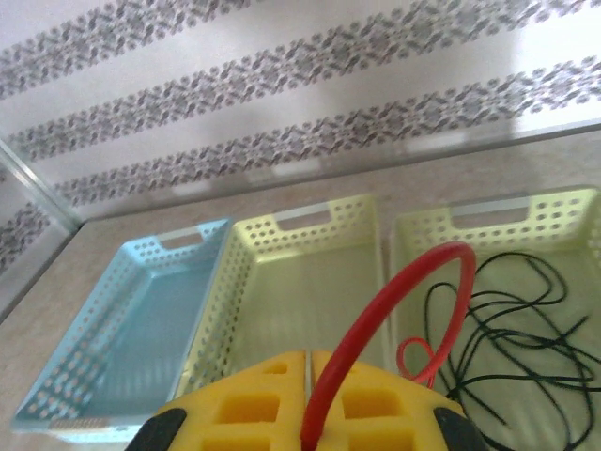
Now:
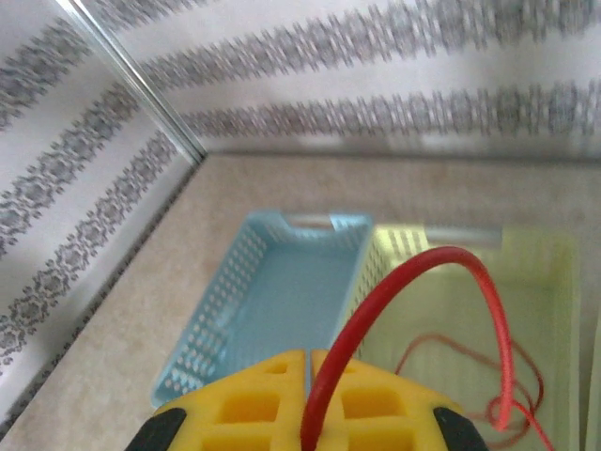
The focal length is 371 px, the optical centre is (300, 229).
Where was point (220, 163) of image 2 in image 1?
[97, 227]
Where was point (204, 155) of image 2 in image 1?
[80, 225]
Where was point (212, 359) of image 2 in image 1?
[88, 385]
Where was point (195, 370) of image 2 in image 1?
[67, 396]
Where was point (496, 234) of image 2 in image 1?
[325, 205]
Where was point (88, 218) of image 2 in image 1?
out of view
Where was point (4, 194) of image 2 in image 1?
out of view
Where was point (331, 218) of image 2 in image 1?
[199, 228]
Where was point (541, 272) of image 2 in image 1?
[364, 230]
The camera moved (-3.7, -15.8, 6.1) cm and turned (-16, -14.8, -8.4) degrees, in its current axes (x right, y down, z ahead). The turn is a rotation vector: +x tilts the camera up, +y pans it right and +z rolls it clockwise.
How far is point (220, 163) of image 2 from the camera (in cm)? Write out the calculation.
In image 1: (97, 227)
Lens distortion: small
Corrected for the turn = (97, 227) rotated by (16, 14.8, 8.4) degrees = (211, 104)
Shift in y = 104 - 163 = -59 px
Pixels from centre = 104 - 229 = -125 px
Depth = (focal length · move down - pixels from centre · move ahead) / shift = (371 · (-15.8) - (-125) · 6.1) / (-59) = (-5861.8 - (-762.5)) / (-59) = -5099.3 / (-59) = 86.4 cm
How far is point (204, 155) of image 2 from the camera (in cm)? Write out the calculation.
In image 1: (80, 225)
Lens distortion: small
Corrected for the turn = (80, 225) rotated by (16, 14.8, 8.4) degrees = (197, 100)
Shift in y = 100 - 155 = -55 px
Pixels from centre = 100 - 229 = -129 px
Depth = (focal length · move down - pixels from centre · move ahead) / shift = (371 · (-15.8) - (-129) · 6.1) / (-55) = (-5861.8 - (-786.9)) / (-55) = -5074.9 / (-55) = 92.3 cm
